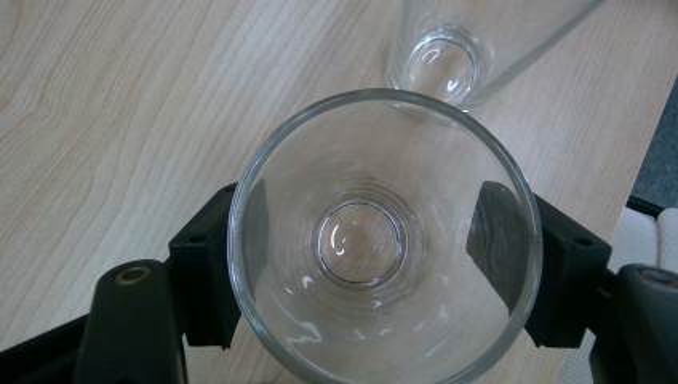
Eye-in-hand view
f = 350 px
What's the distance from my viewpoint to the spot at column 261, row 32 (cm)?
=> The spot at column 261, row 32 sits about 19.4 centimetres away.
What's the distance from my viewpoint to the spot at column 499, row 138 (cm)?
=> The spot at column 499, row 138 sits about 18.6 centimetres away.
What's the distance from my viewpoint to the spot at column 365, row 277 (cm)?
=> The spot at column 365, row 277 sits about 17.3 centimetres away.
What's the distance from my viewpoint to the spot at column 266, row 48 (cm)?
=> The spot at column 266, row 48 sits about 19.3 centimetres away.
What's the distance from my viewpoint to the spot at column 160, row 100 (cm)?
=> The spot at column 160, row 100 sits about 18.8 centimetres away.
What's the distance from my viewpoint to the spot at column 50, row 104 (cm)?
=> The spot at column 50, row 104 sits about 18.7 centimetres away.
